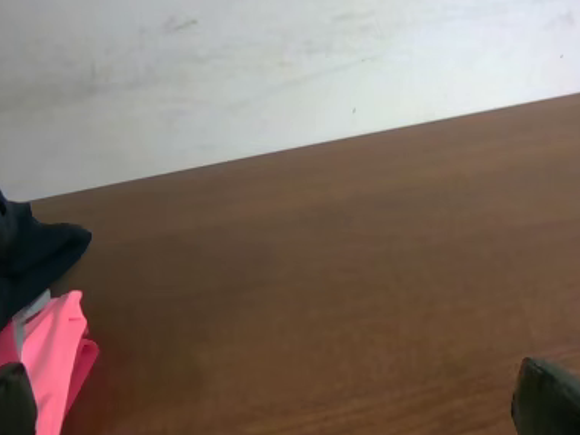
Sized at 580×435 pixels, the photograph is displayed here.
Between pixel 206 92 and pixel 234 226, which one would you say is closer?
pixel 234 226

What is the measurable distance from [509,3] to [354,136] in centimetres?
23.3

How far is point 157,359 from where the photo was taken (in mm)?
346

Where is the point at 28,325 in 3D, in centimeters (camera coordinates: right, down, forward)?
(-17.3, 7.2, 32.2)

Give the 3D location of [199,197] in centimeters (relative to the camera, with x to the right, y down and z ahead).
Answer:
(-10.1, -2.2, 55.0)

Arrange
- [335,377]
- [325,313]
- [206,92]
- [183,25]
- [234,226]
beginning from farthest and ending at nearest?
[206,92]
[183,25]
[234,226]
[325,313]
[335,377]

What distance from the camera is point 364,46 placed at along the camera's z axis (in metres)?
0.580

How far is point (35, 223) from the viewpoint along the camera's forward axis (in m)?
0.368

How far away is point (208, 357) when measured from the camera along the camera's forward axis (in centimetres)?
34.0

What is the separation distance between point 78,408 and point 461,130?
19.47 inches

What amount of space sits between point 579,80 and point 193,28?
486 millimetres

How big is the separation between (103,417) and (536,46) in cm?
61.3

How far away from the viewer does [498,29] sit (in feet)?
1.936

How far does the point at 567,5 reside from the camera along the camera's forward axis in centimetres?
58.6

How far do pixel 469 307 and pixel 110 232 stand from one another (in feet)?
1.169

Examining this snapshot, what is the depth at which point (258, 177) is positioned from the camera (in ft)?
1.866

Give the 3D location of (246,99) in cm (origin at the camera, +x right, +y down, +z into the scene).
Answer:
(-5.3, -14.2, 59.5)

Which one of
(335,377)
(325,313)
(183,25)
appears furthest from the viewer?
(183,25)

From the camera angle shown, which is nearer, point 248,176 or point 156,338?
point 156,338

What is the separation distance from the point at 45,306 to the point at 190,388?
0.115m

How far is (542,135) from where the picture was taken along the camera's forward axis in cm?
55.3

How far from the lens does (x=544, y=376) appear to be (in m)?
0.087
